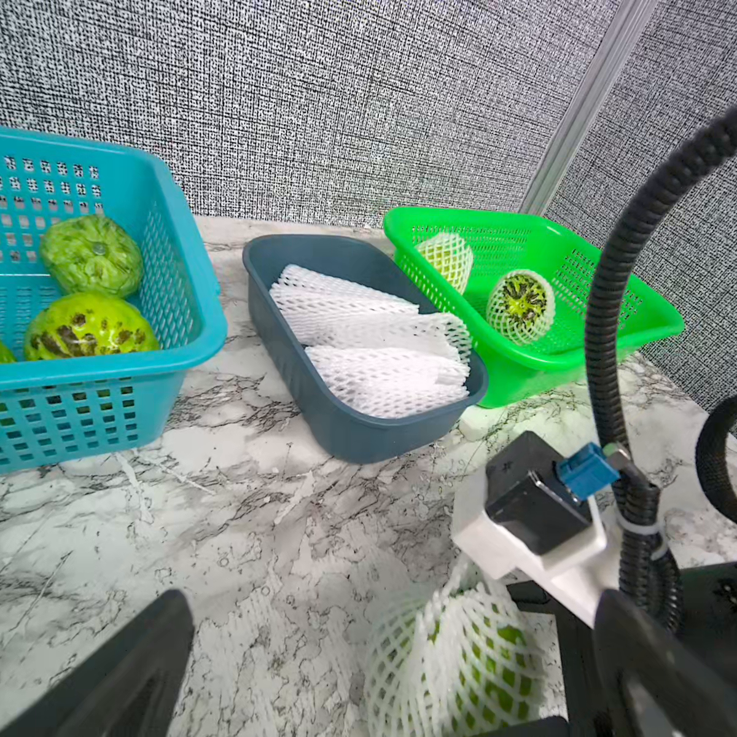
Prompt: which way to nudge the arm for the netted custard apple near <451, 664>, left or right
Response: Right.

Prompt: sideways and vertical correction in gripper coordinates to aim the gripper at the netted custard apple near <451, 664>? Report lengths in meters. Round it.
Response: 0.03 m right, 0.10 m down.

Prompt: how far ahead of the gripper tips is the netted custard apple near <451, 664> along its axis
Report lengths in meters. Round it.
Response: Around 0.05 m.

